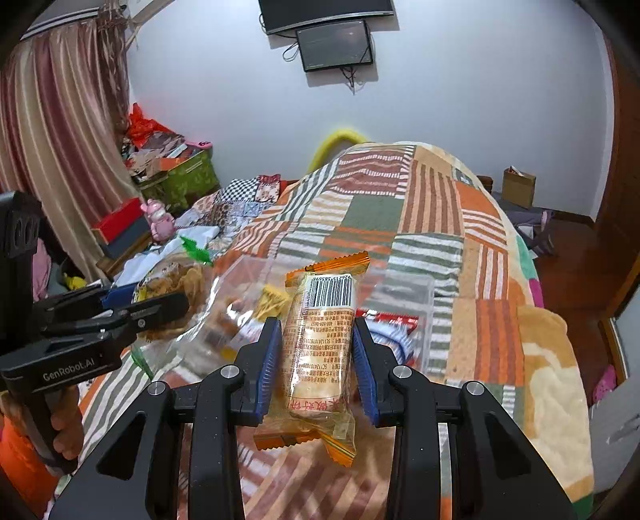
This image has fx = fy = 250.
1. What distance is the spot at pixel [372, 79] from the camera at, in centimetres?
The depth is 108.2 cm.
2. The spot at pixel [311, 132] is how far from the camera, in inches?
Approximately 55.4 in.
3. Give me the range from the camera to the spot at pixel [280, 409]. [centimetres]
9.5 cm from the camera.
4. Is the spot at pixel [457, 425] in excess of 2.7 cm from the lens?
Yes.
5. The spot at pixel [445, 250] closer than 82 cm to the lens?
Yes.
